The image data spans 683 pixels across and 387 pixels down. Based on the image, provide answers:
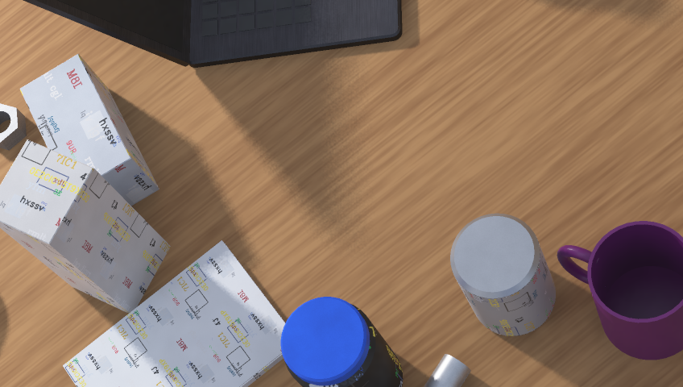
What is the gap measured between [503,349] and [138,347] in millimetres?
336

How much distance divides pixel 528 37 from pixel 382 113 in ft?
0.50

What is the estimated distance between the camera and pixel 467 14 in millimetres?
1503

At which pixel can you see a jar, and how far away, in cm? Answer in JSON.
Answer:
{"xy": [337, 347], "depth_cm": 126.6}

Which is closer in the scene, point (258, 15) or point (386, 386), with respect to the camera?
point (386, 386)

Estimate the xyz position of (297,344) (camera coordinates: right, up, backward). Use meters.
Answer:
(-0.035, -0.122, -1.275)

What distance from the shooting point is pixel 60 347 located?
1.48 meters

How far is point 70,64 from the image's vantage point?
4.930ft

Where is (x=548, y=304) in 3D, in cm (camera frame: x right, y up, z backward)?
(17.7, -9.5, -134.8)

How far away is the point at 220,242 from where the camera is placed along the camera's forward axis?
57.68 inches

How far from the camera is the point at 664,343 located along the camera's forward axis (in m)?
1.29

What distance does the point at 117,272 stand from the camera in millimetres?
1417

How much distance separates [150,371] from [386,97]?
33.6 cm

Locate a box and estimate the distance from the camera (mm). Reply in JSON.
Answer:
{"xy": [80, 226], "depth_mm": 1334}

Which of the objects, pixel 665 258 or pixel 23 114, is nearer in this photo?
pixel 665 258

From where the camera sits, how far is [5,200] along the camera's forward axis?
132.8 centimetres

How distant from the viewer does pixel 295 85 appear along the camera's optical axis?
4.988 feet

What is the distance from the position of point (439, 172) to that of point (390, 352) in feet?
0.64

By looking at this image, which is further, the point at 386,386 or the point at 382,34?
the point at 382,34
